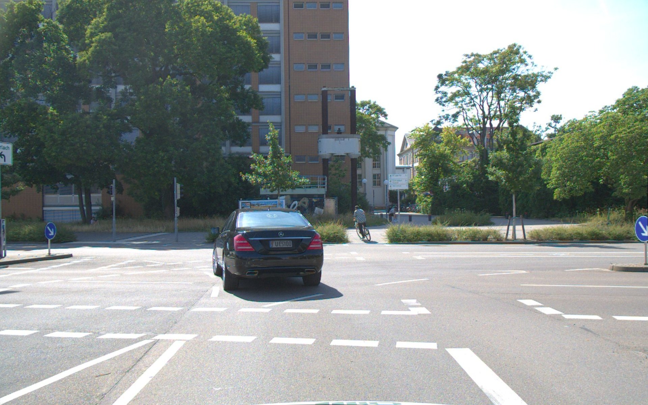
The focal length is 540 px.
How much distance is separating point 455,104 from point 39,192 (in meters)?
41.7

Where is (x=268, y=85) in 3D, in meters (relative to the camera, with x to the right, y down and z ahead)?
(-7.56, -13.32, 67.31)

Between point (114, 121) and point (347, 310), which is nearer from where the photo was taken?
point (347, 310)

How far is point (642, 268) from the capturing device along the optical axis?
12768mm

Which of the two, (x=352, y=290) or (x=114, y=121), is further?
(x=114, y=121)

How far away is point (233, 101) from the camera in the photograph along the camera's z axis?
47.2 metres

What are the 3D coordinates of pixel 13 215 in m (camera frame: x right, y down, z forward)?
(-31.12, 1.49, 53.69)

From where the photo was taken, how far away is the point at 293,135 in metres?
67.1

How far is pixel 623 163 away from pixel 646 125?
241 cm

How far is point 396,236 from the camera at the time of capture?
2765 centimetres

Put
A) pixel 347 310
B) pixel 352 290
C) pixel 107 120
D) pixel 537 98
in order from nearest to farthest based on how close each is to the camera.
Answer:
pixel 347 310 < pixel 352 290 < pixel 107 120 < pixel 537 98

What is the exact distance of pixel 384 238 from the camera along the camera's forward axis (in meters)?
28.9

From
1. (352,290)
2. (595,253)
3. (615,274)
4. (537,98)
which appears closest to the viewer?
(352,290)

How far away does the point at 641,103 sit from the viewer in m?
32.4

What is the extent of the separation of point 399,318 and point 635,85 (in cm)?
3369

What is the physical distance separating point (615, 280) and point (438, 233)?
16375 millimetres

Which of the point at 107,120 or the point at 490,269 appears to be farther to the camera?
the point at 107,120

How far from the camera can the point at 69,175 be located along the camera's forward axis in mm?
45651

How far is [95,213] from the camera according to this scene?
52140 millimetres

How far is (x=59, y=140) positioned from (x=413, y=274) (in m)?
30.7

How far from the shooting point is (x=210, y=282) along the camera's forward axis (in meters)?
11.9

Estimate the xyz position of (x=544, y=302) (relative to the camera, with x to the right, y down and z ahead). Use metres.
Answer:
(3.24, 1.49, 8.22)

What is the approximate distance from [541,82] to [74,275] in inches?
2066
